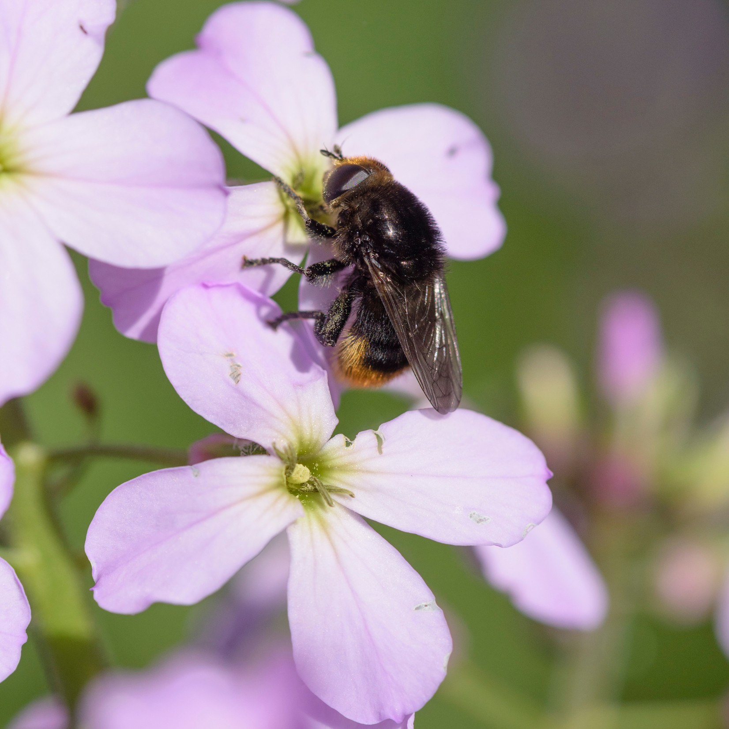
What is the length of the bumblebee mimic fly at its widest or tallest, whichever is longer? 0.014 m
Depth of the pale purple flower at x=272, y=493 from the viewer? 0.068 m
